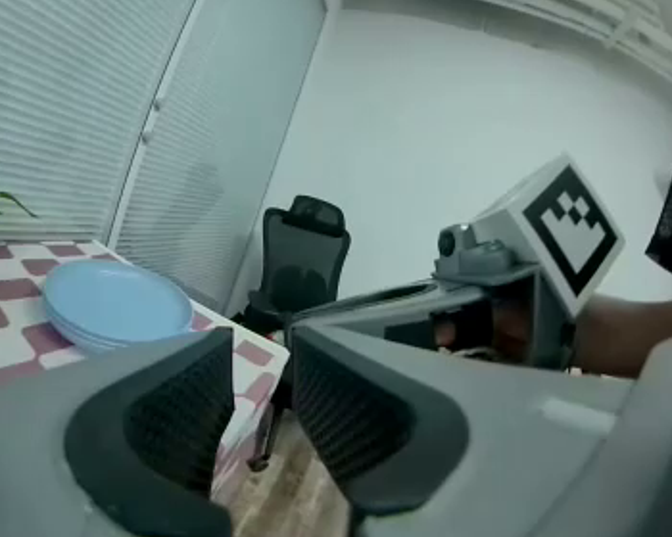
(1) Compare the spot at pixel (210, 350) with the spot at pixel (25, 367): which one is closer to the camera?
Solution: The spot at pixel (210, 350).
(2) If I'm looking through this camera, how far away is the plates?
Solution: Approx. 1.4 ft.
